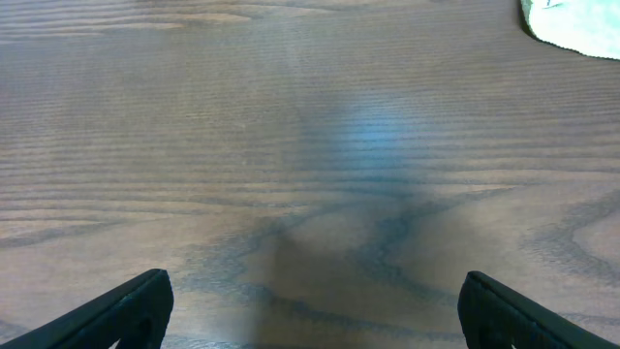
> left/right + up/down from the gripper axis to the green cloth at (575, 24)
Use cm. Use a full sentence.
The sideways and vertical offset from the gripper's axis to the green cloth at (575, 24) is 21.4 centimeters to the right and 7.1 centimeters up.
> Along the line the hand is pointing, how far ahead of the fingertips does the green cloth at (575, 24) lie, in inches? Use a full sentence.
Moving straight along its axis, the tool tip reaches the level of the green cloth at (575, 24) after 8.3 inches.
